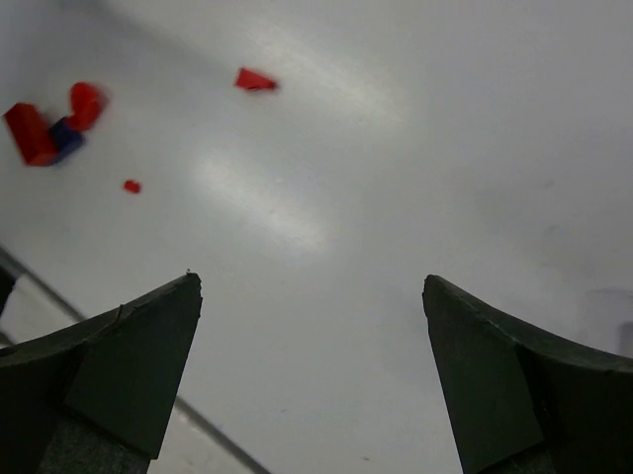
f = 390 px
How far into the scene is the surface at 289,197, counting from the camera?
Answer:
37.3 cm.
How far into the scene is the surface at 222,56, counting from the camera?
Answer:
37.5 cm.
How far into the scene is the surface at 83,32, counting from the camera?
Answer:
42.2 cm.
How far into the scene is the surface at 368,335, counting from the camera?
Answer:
36.7 cm.
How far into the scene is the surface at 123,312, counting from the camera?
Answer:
10.3 cm.
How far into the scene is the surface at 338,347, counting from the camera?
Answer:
37.8 cm.
